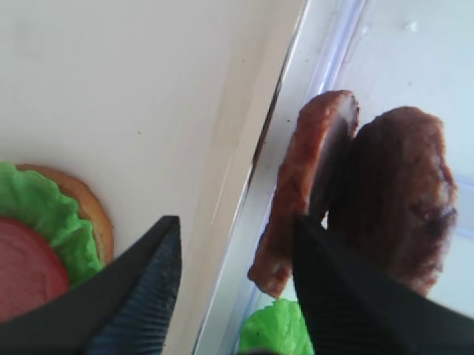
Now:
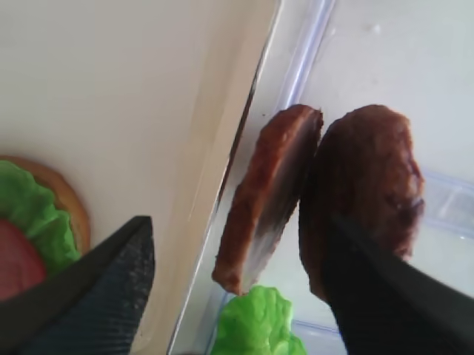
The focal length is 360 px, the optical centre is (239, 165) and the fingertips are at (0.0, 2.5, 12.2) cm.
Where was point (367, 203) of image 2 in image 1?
[392, 212]
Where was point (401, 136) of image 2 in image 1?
[432, 139]
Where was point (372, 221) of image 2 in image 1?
[396, 232]
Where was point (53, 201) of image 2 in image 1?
[76, 210]
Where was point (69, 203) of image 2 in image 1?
[93, 212]
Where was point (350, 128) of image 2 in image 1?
[378, 131]
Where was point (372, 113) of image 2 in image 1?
[402, 115]
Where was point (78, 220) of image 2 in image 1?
[102, 229]
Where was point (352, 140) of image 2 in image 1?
[380, 144]
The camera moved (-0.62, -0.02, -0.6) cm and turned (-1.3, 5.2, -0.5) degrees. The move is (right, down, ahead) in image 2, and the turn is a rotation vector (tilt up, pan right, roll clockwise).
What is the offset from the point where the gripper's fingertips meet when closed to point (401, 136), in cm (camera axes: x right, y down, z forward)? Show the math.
In image 1: (432, 139)
Lens distortion: small
Without the rotation = (432, 139) rotated by (1.3, -5.2, 0.5) degrees = (392, 134)
Disparity in x = 392 - 401 = -9 px, too small to triangulate
Depth by eye ≈ 13.5 cm
Right of the camera = (x - centre x) * depth / focal length = (401 - 239) * 13.5 / 360 = 6.1 cm
Down from the camera = (y - centre y) * depth / focal length = (136 - 165) * 13.5 / 360 = -1.1 cm
Offset = (right, down, depth) - fingertips = (6.1, -1.1, 13.5) - (0.0, 2.5, 12.2) = (6.1, -3.6, 1.3) cm
Between the fingers? no
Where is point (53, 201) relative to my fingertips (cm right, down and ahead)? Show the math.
In image 1: (76, 210)
Lens distortion: small
Without the rotation = (76, 210) rotated by (1.3, -5.2, 0.5) degrees = (35, 202)
Disparity in x = 35 - 53 = -18 px
Pixels from centre = 35 - 239 = -204 px
Depth = (focal length * move right - pixels from centre * move ahead) / disparity = (360 * (-0.62) - (-204) * (-0.6)) / (-18) = (-223.2 - 122.4) / (-18) = -345.6 / (-18) = 19.2 cm
Right of the camera = (x - centre x) * depth / focal length = (53 - 239) * 19.2 / 360 = -9.9 cm
Down from the camera = (y - centre y) * depth / focal length = (201 - 165) * 19.2 / 360 = 1.9 cm
Offset = (right, down, depth) - fingertips = (-9.9, 1.9, 19.2) - (0.0, 2.5, 12.2) = (-9.9, -0.6, 7.0) cm
Between the fingers? no
